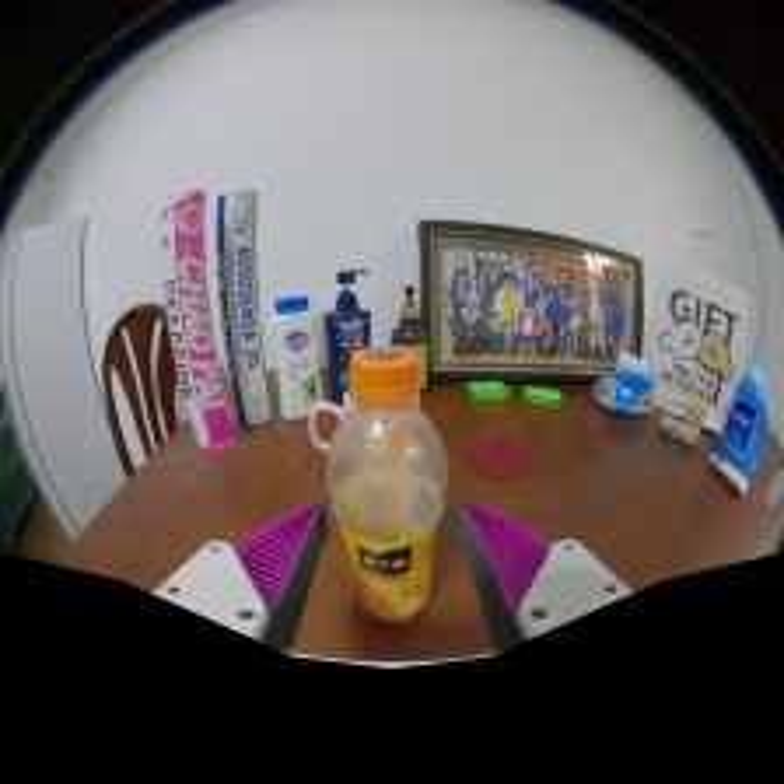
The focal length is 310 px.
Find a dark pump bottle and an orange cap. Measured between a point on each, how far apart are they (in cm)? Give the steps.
Dark pump bottle: at (348, 327), depth ≈ 49.5 cm
Orange cap: at (379, 376), depth ≈ 12.7 cm
Offset in the image plane ≈ 12.1 cm
Depth offset = 49.5 − 12.7 = 36.8 cm
Straight-line distance = √(offset in the image plane² + depth offset²) = √(12.1² + 36.8²) = 38.7 cm
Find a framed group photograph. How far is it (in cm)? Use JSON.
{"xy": [505, 302], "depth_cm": 62.4}
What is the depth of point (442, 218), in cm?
61.9
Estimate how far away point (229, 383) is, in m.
0.449
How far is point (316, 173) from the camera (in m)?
0.572
